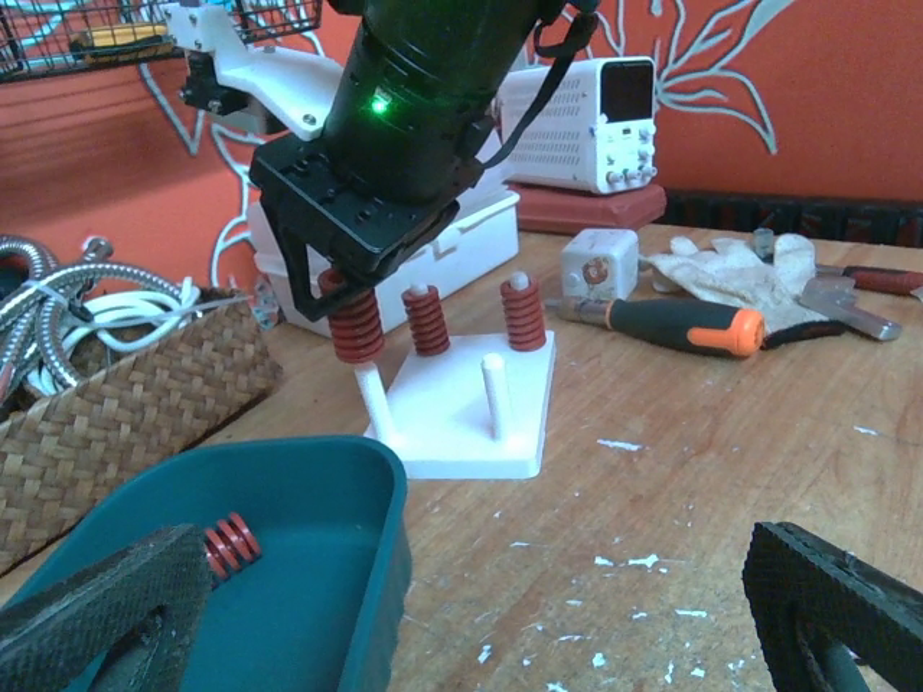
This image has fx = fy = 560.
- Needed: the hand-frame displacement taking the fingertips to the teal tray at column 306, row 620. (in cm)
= left: 8.3, down: 16.7, forward: 11.9
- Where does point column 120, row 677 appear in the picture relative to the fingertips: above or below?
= below
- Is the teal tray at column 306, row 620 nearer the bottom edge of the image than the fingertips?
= yes
